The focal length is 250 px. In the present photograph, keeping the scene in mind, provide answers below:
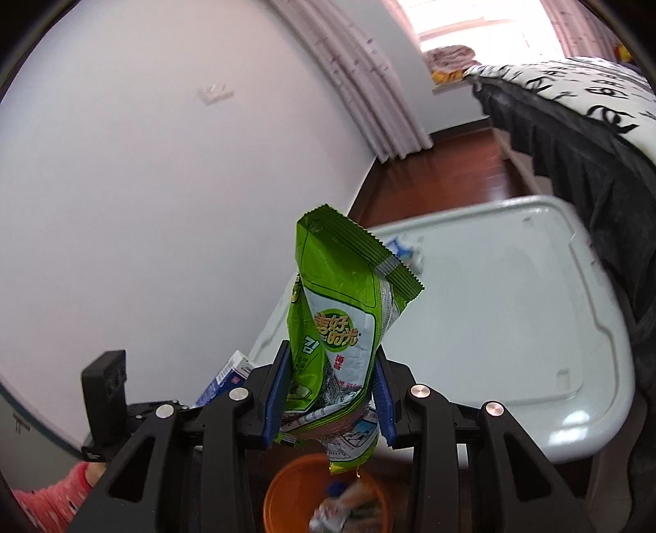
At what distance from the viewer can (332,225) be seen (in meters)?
0.093

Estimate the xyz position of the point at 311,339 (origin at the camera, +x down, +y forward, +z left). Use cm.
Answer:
(2.3, 10.3, 0.8)

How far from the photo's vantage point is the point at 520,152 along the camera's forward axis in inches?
20.97

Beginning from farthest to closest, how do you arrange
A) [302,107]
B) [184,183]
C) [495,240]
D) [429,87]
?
[429,87]
[302,107]
[184,183]
[495,240]

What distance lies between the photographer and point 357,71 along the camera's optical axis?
1335 millimetres

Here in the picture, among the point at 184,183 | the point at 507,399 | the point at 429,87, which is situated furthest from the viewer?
the point at 429,87

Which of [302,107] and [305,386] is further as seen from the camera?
[302,107]

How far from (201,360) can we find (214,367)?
0.161 ft

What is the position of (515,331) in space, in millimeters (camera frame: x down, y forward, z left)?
(59, 250, -231)

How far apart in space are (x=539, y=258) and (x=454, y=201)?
953mm

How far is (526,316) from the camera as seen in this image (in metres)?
0.251

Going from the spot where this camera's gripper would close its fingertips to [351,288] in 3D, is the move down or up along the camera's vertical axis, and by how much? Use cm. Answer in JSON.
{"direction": "up", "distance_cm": 3.5}

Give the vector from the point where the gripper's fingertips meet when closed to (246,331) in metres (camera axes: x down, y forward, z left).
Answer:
(0.116, 0.648, 0.274)

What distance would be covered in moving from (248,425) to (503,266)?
1.290 feet

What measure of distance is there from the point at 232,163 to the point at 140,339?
2.146 ft

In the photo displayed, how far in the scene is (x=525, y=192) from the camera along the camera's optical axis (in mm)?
856

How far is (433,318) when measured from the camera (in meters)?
0.339

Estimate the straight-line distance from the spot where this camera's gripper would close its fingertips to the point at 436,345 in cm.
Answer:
23.1

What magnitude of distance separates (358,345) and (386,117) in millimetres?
2008

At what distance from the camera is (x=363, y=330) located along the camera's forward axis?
96 millimetres

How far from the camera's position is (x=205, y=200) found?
695mm

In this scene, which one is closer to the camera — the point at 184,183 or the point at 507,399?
the point at 507,399

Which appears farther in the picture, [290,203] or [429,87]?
[429,87]

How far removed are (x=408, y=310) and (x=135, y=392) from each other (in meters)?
0.662

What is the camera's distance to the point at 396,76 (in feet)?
4.298

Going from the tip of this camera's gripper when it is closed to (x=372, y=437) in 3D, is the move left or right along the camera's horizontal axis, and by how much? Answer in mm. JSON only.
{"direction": "right", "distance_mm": 20}

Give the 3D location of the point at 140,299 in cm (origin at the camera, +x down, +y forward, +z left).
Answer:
(3.9, 51.0, 48.8)
